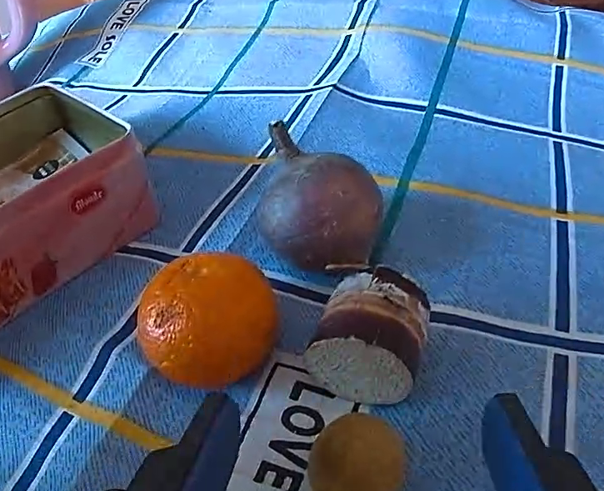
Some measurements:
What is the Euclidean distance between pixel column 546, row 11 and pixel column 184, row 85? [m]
0.280 m.
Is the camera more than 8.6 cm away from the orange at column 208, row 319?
Yes.
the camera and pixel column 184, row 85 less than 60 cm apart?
Yes.
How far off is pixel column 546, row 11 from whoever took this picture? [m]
0.330 m.
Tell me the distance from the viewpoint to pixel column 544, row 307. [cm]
17.5 cm.
